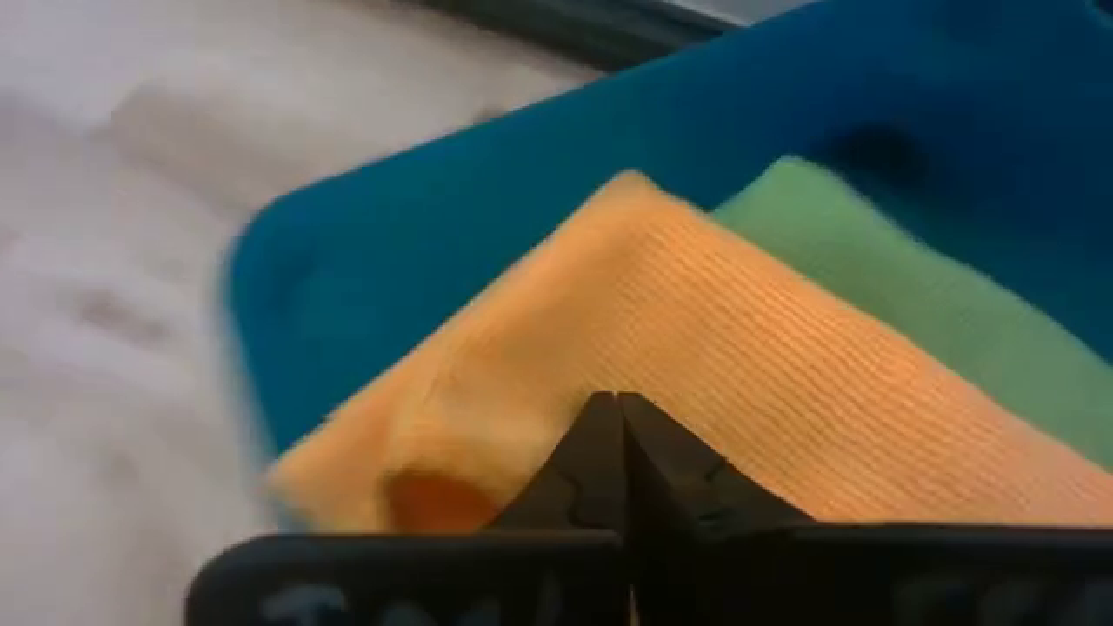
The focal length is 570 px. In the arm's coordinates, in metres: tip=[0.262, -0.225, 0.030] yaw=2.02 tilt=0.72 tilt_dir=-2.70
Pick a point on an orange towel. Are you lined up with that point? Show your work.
Orange towel: pixel (698, 348)
Where the gripper would land, going straight down: (597, 445)
Gap right in the picture ≈ 0.014 m
Gap up in the picture ≈ 0.009 m
Picture right, in the arm's axes = (cos(yaw), sin(yaw)) = (cos(2.02), sin(2.02)) = (-0.434, 0.901)
Picture up, in the arm's axes = (-sin(yaw), cos(yaw)) = (-0.901, -0.434)
Move = gap right * picture right + gap up * picture up = 0.014 * (-0.434, 0.901) + 0.009 * (-0.901, -0.434) = (-0.014, 0.009) m
Goal = tip + move = (0.262, -0.225) + (-0.014, 0.009) = (0.248, -0.216) m
Distance to move = sqrt((-0.014)^2 + 0.009^2) = 0.017 m
Lined up (within 0.02 m)? 0.017 < 0.02, so yes
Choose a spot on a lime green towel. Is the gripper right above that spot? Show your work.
Lime green towel: pixel (905, 298)
Where the gripper would land, going straight down: (597, 445)
Gap right in the picture ≈ 0.062 m
Gap up in the picture ≈ 0.023 m
Picture right, in the arm's axes = (cos(yaw), sin(yaw)) = (cos(2.02), sin(2.02)) = (-0.434, 0.901)
Picture up, in the arm's axes = (-sin(yaw), cos(yaw)) = (-0.901, -0.434)
Move = gap right * picture right + gap up * picture up = 0.062 * (-0.434, 0.901) + 0.023 * (-0.901, -0.434) = (-0.048, 0.046) m
Goal = tip + move = (0.262, -0.225) + (-0.048, 0.046) = (0.214, -0.179) m
Distance to move = sqrt((-0.048)^2 + 0.046^2) = 0.066 m
Lined up (within 0.02 m)? 0.066 >= 0.02, so no
